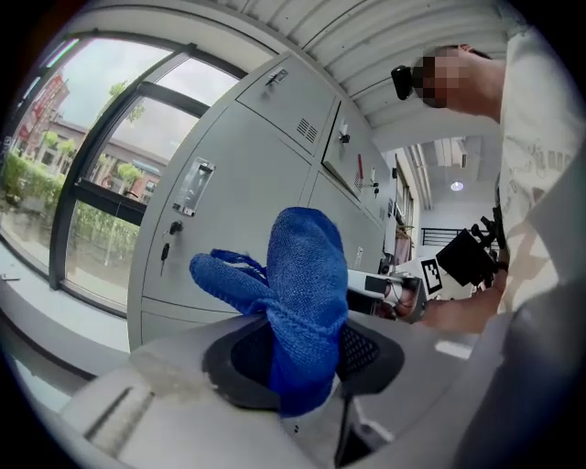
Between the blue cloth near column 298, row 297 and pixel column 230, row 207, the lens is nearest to the blue cloth near column 298, row 297.
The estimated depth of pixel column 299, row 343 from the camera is 69 millimetres.
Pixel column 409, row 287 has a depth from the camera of 148 millimetres.
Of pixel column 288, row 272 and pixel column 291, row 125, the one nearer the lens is pixel column 288, row 272.
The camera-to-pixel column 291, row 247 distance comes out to 96 millimetres.
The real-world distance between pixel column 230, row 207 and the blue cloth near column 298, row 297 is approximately 243 millimetres.
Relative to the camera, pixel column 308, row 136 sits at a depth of 361 millimetres.
